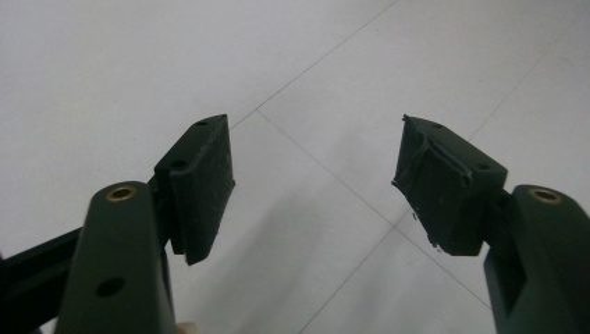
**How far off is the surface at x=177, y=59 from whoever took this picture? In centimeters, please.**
18.6 centimeters

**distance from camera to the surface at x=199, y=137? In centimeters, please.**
9.3 centimeters

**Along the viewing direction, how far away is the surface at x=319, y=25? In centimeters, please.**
19.3 centimeters

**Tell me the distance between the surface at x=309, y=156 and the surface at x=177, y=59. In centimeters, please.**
10.7 centimeters

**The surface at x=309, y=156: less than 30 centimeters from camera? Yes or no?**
yes

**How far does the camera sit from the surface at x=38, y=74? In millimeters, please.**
186 millimeters

